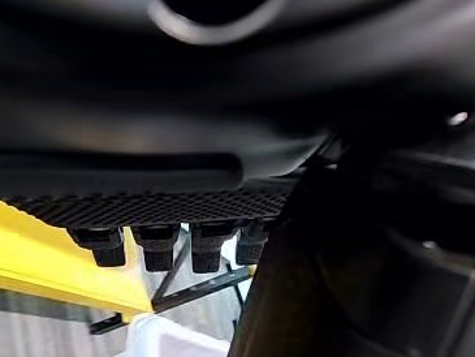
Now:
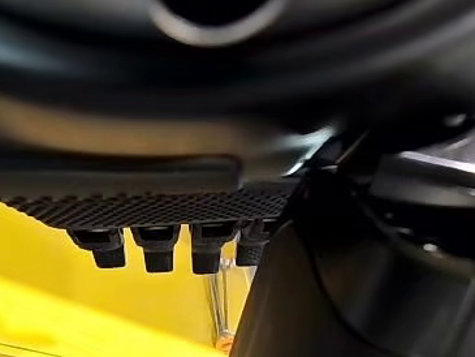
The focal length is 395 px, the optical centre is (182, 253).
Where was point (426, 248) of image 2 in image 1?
on the gripper
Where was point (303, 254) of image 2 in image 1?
on the gripper
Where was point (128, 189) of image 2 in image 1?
on the gripper
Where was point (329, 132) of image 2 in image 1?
on the gripper
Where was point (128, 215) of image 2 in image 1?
on the gripper
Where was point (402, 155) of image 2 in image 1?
on the gripper
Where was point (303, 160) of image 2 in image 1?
on the gripper
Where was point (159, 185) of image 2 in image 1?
on the gripper
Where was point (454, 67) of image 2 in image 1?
on the gripper
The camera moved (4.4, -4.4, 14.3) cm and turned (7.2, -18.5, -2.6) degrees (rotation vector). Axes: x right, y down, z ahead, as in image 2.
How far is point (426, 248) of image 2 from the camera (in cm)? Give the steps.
In image 1: it moves with the camera, so can't triangulate
Depth by eye ~ 5.3 cm
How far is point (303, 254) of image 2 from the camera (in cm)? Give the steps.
In image 1: it moves with the camera, so can't triangulate
Depth by eye ~ 6.1 cm
